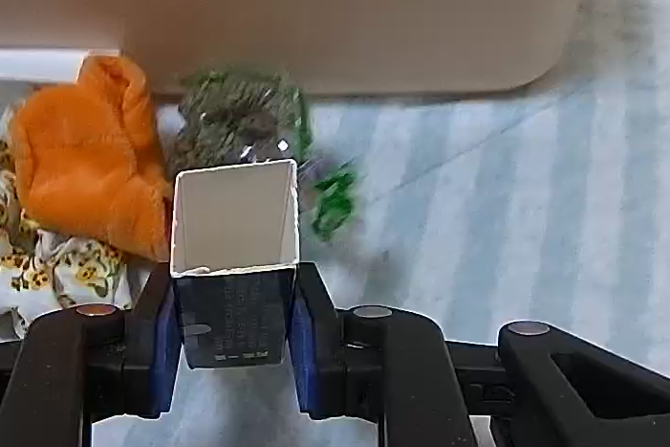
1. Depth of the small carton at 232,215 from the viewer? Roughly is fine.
12 centimeters.
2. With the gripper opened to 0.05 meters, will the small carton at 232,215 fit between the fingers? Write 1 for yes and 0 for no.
1
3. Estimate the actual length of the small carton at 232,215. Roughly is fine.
Maybe 4 centimeters.
